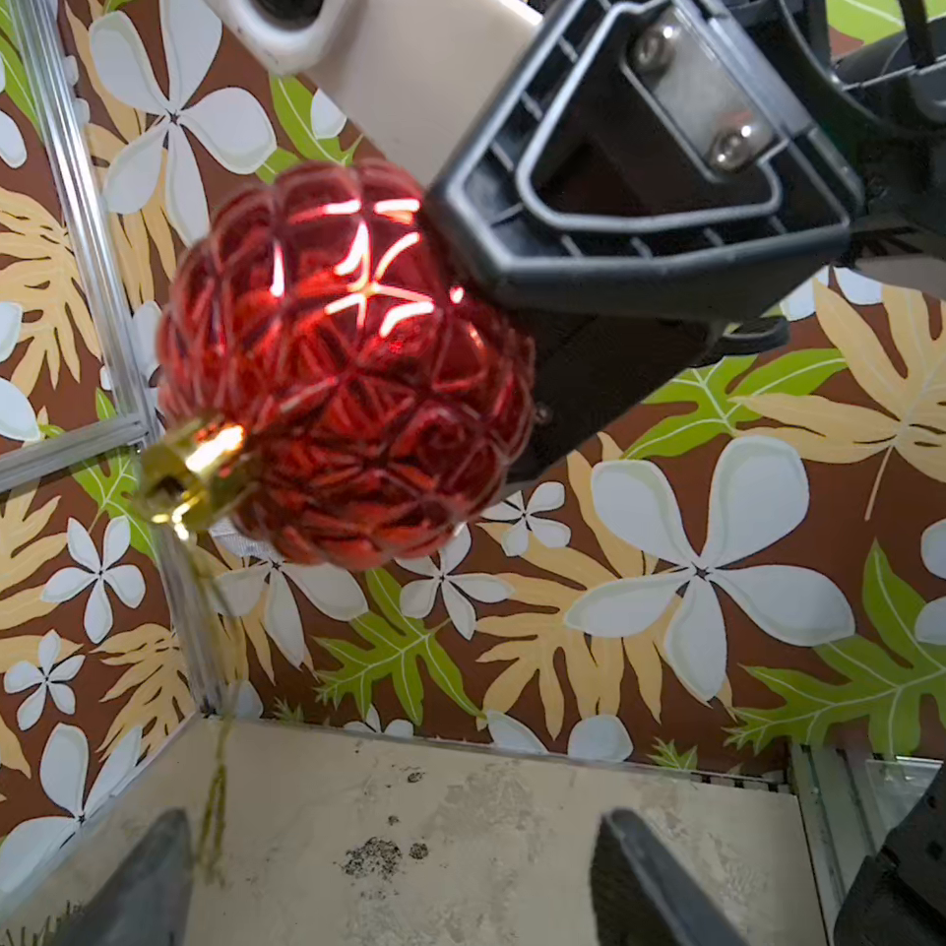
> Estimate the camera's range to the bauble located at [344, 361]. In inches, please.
3.0
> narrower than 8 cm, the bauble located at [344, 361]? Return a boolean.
True
